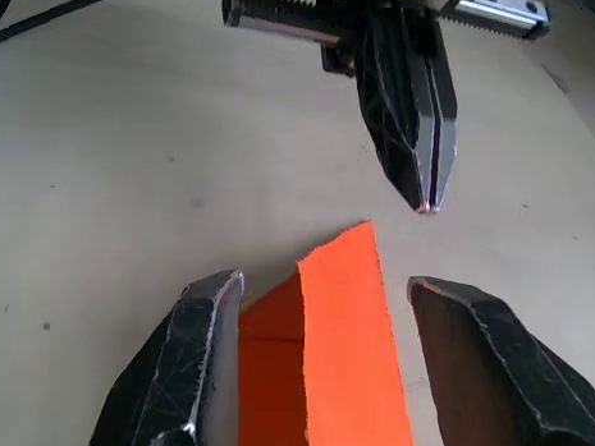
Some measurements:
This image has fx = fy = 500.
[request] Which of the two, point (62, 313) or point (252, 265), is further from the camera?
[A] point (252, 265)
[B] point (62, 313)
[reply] A
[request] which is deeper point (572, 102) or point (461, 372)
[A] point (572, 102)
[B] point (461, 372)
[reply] A
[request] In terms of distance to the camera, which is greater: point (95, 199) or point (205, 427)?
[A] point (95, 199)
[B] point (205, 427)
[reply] A
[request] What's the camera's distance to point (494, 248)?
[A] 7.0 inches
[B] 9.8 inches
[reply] B
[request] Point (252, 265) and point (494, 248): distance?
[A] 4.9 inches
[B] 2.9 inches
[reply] A
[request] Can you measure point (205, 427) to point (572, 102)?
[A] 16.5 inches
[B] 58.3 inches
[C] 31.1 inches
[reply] A
